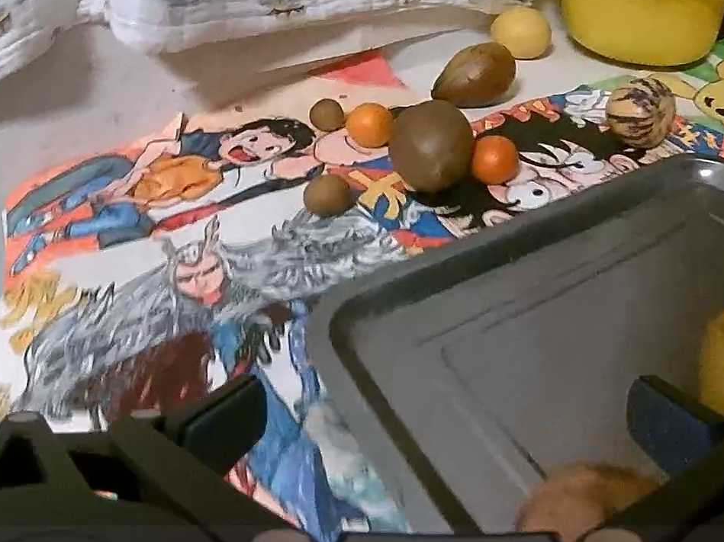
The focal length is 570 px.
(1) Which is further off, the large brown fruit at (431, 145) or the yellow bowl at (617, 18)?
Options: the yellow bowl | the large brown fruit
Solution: the yellow bowl
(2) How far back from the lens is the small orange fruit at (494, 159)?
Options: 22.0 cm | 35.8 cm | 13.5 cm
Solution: 35.8 cm
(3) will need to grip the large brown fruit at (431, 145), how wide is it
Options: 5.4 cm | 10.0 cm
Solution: 5.4 cm
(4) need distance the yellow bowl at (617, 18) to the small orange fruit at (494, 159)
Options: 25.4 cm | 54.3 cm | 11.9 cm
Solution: 25.4 cm
